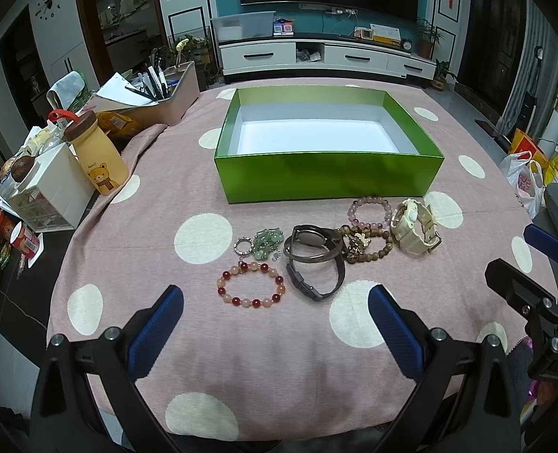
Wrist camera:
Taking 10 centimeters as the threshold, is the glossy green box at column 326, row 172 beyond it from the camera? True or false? True.
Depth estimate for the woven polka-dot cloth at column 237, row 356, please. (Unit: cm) Approximately 17.9 centimeters.
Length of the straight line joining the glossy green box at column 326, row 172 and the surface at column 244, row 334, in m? The distance is about 0.186 meters.
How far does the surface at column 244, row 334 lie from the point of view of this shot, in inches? The depth is 7.5 inches.
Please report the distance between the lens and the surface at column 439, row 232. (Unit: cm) 24.2 centimeters from the camera.
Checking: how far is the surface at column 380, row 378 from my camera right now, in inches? The depth is 6.2 inches.
